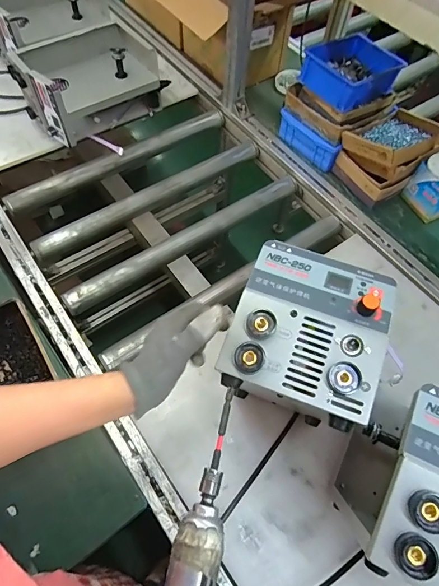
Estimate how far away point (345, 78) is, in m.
0.821
